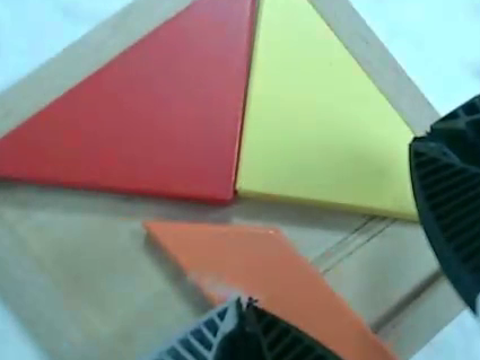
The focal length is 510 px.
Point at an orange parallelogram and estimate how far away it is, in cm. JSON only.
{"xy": [268, 281], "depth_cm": 13.8}
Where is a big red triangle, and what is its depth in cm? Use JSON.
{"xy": [132, 117], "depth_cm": 13.9}
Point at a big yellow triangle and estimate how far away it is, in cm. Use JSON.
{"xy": [315, 117], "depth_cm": 14.4}
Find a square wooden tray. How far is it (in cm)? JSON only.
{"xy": [88, 56], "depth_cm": 13.8}
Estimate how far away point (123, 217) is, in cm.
14.1
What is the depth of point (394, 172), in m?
0.14
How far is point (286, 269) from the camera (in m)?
0.14
